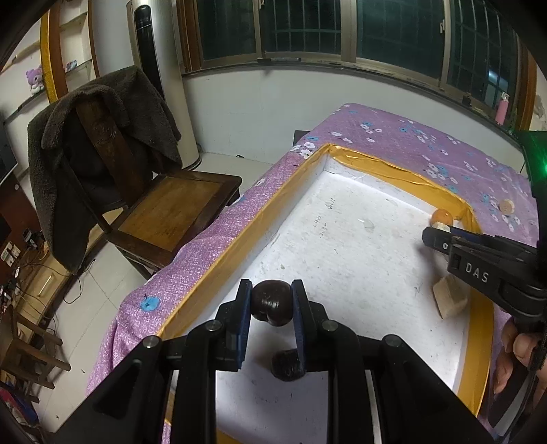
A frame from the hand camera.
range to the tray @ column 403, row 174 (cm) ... 21.9
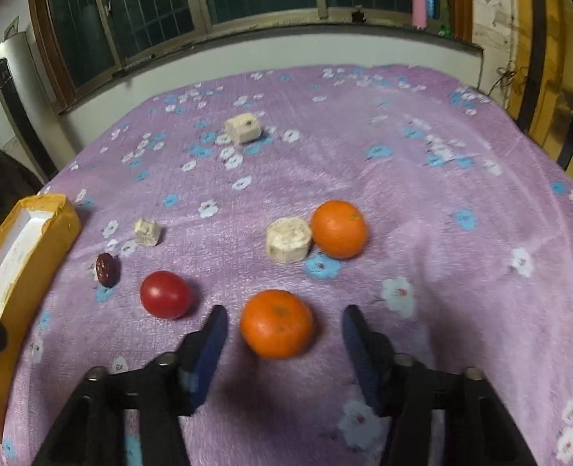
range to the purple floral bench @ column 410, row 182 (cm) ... 16.7
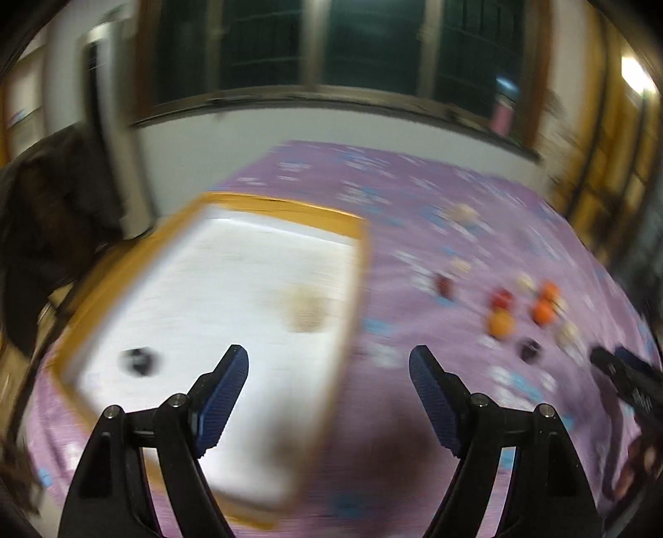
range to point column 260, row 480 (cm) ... 12.5
